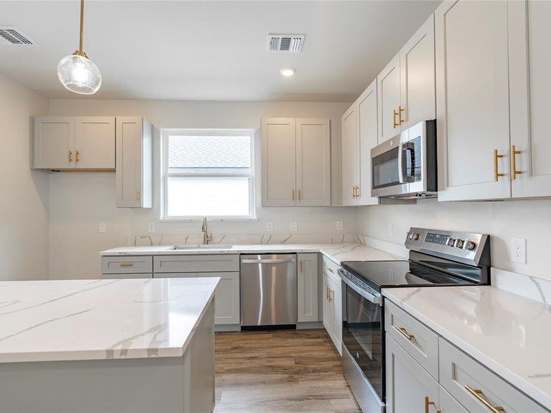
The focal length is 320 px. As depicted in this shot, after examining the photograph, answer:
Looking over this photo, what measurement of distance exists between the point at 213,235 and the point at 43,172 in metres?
2.07

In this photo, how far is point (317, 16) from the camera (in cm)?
220

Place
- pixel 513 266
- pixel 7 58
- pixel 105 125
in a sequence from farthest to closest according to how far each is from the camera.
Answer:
pixel 105 125, pixel 7 58, pixel 513 266

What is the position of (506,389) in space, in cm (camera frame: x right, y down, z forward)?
(61, 48, 84)

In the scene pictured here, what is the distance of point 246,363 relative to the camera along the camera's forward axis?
8.87 feet

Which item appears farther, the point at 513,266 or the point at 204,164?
the point at 204,164

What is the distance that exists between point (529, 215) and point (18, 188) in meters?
4.24

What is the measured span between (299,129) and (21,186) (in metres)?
3.03

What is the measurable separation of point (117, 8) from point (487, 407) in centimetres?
274

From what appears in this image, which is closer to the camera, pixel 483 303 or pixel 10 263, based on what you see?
pixel 483 303

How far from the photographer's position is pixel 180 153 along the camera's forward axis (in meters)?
3.95

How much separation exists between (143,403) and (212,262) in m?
2.30

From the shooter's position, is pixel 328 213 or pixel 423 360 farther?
pixel 328 213

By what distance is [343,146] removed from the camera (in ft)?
11.6

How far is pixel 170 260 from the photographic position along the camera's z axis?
10.8 feet

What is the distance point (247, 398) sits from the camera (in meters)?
2.20

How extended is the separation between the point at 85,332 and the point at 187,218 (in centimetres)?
285

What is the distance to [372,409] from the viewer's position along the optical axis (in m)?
1.79

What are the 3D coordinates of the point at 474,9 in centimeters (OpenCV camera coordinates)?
(83, -83, 135)

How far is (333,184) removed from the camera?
3701mm

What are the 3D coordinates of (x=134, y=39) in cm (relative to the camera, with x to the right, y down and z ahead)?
(-108, -129, 247)

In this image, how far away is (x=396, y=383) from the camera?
1525 millimetres

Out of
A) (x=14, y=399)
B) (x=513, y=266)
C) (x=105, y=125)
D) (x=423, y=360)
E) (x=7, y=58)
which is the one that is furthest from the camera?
(x=105, y=125)
